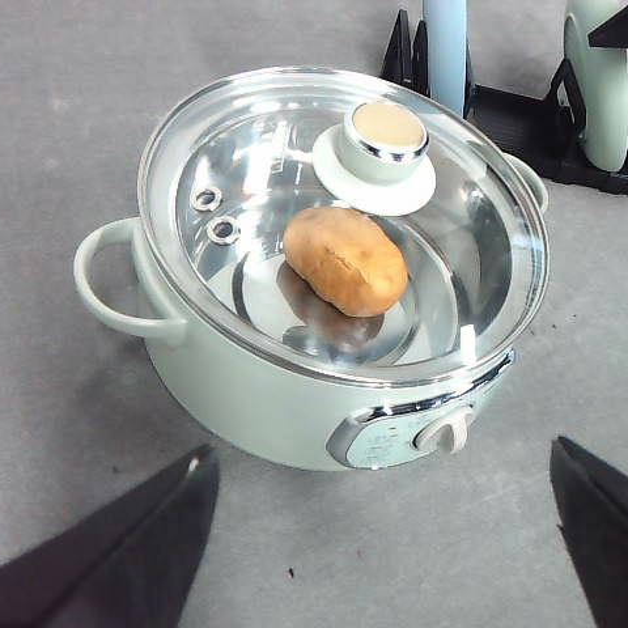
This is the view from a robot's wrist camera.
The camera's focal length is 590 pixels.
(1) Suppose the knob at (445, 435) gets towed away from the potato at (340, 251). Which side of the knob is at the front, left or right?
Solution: Right
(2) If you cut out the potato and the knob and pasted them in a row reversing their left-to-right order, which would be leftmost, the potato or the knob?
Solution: The knob
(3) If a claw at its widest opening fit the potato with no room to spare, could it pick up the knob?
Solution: Yes
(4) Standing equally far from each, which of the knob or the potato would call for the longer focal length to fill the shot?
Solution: The knob
